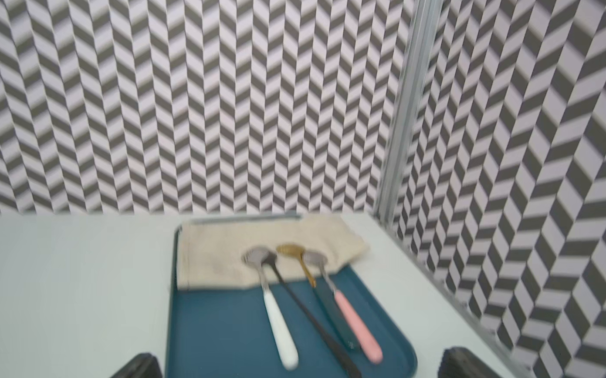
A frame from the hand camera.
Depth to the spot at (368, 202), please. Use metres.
0.652 metres
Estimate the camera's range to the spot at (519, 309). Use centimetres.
39.3 centimetres
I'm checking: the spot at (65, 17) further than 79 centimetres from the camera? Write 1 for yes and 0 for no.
0
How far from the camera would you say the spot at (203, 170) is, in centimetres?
52.9 centimetres
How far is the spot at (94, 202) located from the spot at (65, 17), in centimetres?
27.6 centimetres
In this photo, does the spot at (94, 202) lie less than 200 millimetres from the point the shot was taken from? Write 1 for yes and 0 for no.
0
